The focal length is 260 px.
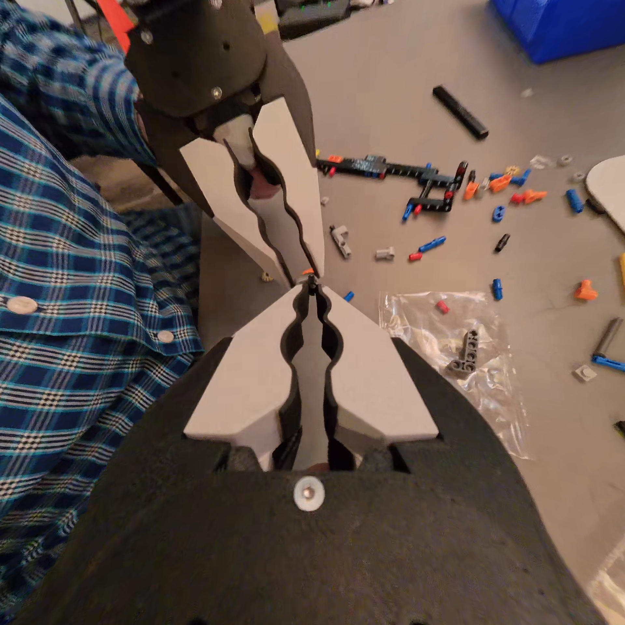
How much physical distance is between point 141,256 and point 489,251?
0.290 m

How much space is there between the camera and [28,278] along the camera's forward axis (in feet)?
0.455

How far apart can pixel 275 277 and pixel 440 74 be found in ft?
1.196

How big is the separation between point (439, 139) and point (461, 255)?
150 mm

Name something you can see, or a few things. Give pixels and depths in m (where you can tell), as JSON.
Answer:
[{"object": "clear bag", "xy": [449, 358]}, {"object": "dark grey beam", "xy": [468, 351], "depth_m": 0.180}, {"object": "grey connector", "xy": [302, 280]}]

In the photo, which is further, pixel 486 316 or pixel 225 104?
pixel 486 316

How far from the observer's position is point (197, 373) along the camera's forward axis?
80mm

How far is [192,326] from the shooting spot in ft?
0.684

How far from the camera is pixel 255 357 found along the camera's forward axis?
8.6 centimetres

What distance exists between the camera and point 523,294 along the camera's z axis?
19.7cm

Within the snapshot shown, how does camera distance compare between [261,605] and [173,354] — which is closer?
[261,605]

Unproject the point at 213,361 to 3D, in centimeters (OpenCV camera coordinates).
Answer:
(-3.2, 1.6, 8.4)

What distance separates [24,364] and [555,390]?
30.1 cm

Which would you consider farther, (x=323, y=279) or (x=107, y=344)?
(x=323, y=279)

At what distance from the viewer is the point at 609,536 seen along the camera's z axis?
13.7cm

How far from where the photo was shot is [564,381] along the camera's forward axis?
169 mm

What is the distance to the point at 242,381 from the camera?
0.253 feet

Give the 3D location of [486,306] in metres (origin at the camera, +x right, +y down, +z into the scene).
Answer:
(0.130, -0.005, 0.196)
